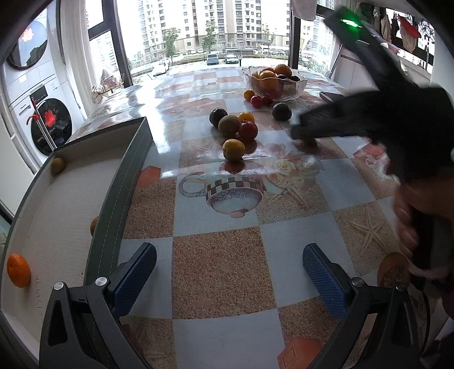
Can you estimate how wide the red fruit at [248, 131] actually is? 0.022 m
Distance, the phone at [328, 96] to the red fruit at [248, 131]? 0.265 m
